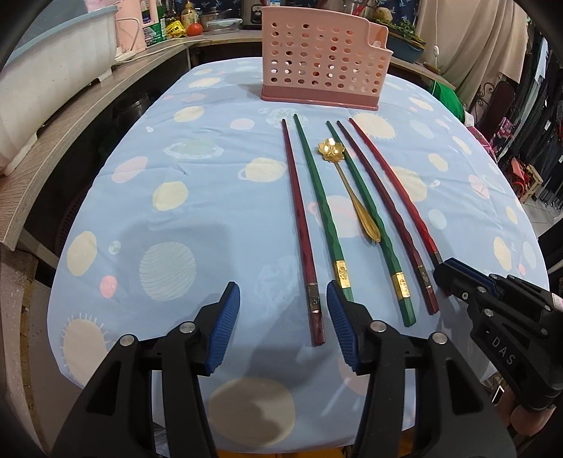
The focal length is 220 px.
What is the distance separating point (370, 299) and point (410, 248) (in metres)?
0.06

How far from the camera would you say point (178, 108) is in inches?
10.37

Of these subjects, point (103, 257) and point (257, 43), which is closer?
point (103, 257)

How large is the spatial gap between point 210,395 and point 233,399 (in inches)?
0.57

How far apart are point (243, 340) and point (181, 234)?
9.1 cm

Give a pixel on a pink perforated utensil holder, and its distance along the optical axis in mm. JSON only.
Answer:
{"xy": [321, 60], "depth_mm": 219}

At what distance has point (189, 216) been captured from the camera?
163 millimetres

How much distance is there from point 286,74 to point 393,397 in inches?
12.92

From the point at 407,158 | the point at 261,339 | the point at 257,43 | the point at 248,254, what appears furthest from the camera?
the point at 257,43

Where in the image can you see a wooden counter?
[52,141]

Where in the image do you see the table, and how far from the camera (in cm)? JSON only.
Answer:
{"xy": [147, 169], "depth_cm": 19.2}

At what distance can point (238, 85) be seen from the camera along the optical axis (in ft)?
1.02

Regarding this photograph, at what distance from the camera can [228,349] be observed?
0.11 m

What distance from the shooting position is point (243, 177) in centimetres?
18.7

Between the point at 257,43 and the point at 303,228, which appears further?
the point at 257,43

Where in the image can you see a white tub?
[45,74]

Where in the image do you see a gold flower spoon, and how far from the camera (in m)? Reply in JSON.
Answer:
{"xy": [347, 183], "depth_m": 0.190}

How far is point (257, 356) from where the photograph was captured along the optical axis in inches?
4.44

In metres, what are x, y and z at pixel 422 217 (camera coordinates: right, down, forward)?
(0.132, -0.010, 0.174)

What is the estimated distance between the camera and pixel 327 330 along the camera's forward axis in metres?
0.12

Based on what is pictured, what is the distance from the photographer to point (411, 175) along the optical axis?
20.5 cm

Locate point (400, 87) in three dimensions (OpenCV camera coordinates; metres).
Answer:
(0.293, -0.351, 0.394)
